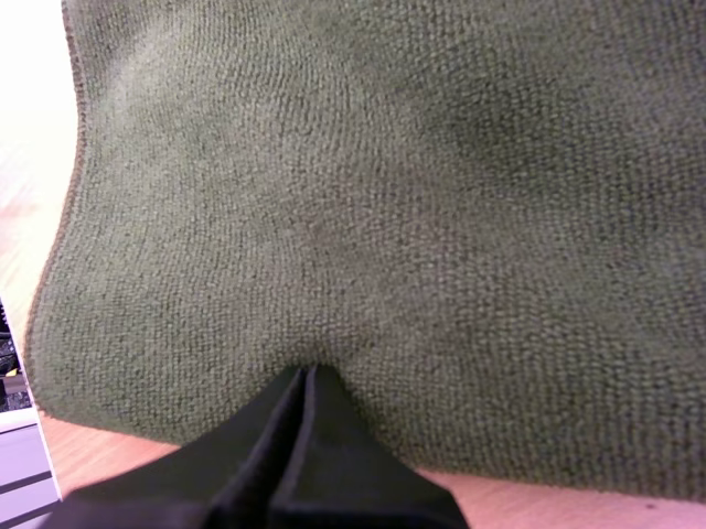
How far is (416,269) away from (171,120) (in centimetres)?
9.7

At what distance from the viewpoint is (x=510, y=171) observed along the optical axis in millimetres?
103

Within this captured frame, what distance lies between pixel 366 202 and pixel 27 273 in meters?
0.18

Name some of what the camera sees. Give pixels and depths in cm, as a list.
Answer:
- cloth (386, 198): 10.9 cm
- wedge (306, 376): 10.7 cm

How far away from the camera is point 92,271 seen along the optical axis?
0.464 ft

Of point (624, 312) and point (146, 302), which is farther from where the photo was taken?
point (146, 302)

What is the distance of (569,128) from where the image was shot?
0.321 feet

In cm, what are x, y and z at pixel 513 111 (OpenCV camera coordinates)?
(3.7, -3.8, 10.2)

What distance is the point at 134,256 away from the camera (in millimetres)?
138

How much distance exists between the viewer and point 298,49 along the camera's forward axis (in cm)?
12.5

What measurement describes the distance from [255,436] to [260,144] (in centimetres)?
8.4

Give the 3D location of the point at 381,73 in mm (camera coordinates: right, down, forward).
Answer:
(6, -52, 114)

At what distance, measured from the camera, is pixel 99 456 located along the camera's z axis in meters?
0.16

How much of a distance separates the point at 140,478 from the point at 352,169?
0.272 feet

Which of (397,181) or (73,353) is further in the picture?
(73,353)

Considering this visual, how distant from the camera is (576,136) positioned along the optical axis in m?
0.10

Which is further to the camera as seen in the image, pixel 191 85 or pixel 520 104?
pixel 191 85

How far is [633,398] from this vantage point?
81 mm
